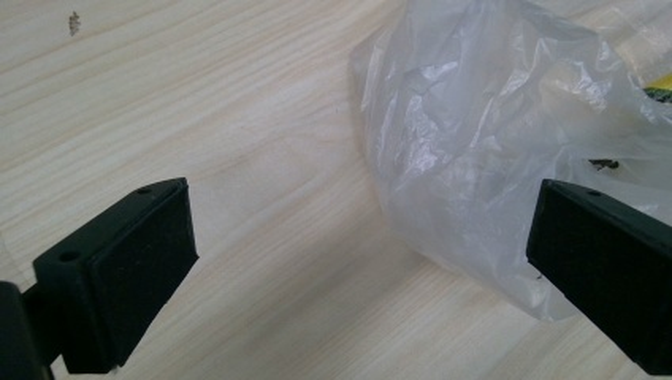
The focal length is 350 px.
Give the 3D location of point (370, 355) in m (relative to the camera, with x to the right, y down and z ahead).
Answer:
(0.015, 0.075, 0.156)

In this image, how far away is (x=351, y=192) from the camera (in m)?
0.178

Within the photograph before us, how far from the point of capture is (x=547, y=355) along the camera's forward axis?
0.536 feet

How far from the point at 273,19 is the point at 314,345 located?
18.2 cm

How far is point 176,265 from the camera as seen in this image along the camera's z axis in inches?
3.35

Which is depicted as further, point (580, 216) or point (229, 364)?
point (229, 364)

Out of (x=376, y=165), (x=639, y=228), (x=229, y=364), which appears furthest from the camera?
(x=376, y=165)

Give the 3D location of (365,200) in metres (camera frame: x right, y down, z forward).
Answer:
(0.015, 0.005, 0.177)

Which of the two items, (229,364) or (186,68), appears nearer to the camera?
(229,364)

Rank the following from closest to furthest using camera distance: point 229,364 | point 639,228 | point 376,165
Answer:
point 639,228 → point 229,364 → point 376,165

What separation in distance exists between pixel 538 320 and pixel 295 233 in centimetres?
12.6

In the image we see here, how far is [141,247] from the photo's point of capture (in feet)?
0.231

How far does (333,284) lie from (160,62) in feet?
0.502

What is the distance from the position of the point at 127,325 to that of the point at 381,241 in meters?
0.122

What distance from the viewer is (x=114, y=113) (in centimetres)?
17.9

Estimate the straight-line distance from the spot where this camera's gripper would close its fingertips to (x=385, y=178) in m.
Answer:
0.067

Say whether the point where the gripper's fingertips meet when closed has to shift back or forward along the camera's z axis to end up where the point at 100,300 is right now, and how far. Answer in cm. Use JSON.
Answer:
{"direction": "back", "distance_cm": 5.2}

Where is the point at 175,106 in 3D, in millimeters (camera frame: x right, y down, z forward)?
(-86, -45, 183)

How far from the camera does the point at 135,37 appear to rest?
0.194 metres

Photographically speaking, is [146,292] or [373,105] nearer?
[146,292]

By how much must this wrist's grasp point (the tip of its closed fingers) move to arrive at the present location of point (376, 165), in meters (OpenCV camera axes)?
(0.011, -0.015, 0.068)

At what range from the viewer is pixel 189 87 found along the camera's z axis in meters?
0.187

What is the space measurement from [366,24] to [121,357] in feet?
0.678

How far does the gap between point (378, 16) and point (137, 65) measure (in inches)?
5.65

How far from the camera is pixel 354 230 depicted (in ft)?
0.565

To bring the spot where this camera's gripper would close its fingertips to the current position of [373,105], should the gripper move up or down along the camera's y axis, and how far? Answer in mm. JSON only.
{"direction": "up", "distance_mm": 49}

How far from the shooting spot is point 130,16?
7.77 inches
